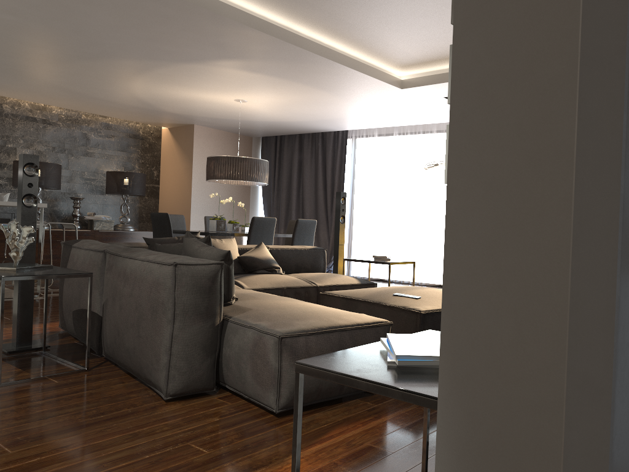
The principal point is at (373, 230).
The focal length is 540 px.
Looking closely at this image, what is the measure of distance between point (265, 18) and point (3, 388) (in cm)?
345

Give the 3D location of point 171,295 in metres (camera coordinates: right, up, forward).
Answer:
(-0.97, -0.31, 2.60)

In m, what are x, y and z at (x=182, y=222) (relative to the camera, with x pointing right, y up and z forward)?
(-2.67, 0.12, 7.54)

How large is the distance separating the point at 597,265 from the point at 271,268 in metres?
4.50

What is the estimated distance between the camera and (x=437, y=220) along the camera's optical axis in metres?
8.58

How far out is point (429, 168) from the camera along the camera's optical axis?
22.4 feet

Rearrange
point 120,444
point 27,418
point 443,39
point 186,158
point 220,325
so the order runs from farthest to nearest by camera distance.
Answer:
point 186,158, point 443,39, point 220,325, point 27,418, point 120,444

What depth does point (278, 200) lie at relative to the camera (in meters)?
10.1

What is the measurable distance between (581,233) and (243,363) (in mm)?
2489

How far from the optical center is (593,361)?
34 centimetres

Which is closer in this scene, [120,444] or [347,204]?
[120,444]

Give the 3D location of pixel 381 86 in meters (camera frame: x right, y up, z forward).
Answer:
(0.08, 1.64, 6.14)

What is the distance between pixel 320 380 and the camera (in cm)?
256

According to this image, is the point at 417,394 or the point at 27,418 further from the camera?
the point at 27,418

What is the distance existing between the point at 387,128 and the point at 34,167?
6.21 meters

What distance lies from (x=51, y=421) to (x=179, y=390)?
54cm

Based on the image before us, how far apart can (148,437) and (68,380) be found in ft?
3.37

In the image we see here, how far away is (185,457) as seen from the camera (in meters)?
2.01

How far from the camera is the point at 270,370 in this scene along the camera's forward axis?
8.11 feet

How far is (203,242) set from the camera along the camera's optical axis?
10.9ft

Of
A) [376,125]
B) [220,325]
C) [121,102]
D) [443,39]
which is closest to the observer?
[220,325]

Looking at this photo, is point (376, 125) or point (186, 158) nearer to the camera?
point (376, 125)

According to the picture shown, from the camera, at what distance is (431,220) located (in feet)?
28.3
